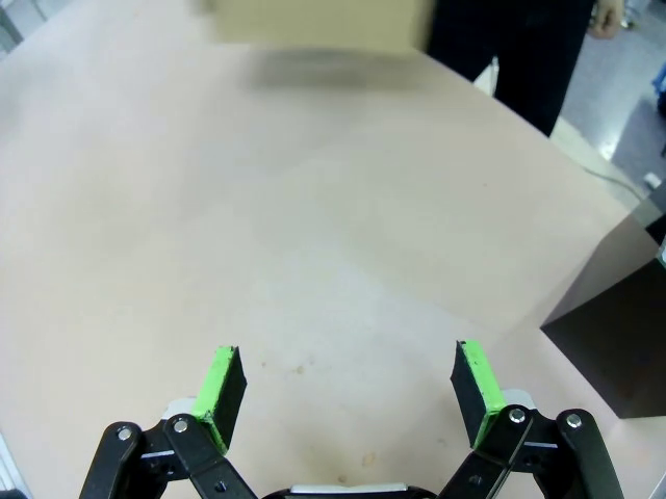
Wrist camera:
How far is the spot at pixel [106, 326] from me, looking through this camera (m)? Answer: 0.278
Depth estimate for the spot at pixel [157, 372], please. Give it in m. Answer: 0.261
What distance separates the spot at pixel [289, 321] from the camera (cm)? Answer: 26.9
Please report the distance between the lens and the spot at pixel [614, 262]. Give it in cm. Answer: 18.5
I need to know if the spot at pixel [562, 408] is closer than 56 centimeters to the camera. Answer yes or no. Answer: Yes.
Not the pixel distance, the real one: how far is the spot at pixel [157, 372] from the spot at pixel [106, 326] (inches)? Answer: 2.6
